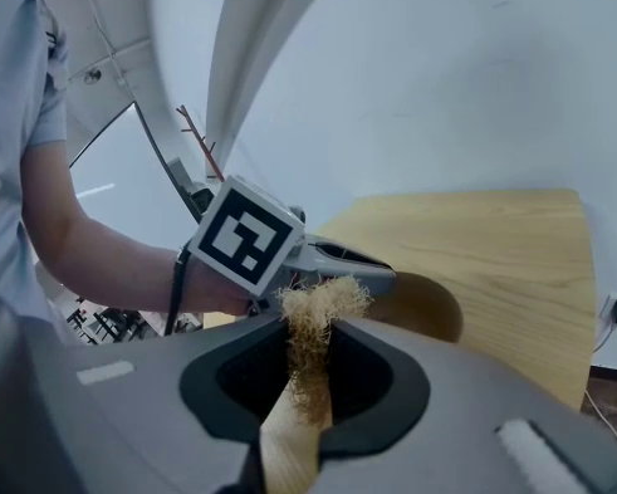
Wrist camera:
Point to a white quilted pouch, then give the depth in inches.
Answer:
not in the image
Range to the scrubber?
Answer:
4.1 in
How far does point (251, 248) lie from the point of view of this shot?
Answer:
4.9 in
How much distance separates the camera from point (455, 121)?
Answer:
10.3 in
